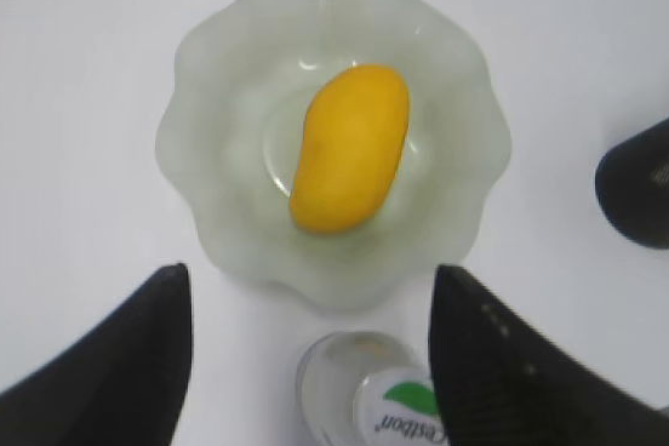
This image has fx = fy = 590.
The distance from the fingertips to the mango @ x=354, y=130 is 240 mm.
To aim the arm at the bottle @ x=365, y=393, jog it 21 mm to the right and 78 mm down.
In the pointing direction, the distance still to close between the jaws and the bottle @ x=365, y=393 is 65 mm.
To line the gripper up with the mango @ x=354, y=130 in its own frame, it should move 30 mm to the right and 41 mm down.
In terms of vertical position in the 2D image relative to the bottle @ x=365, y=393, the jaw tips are further up.
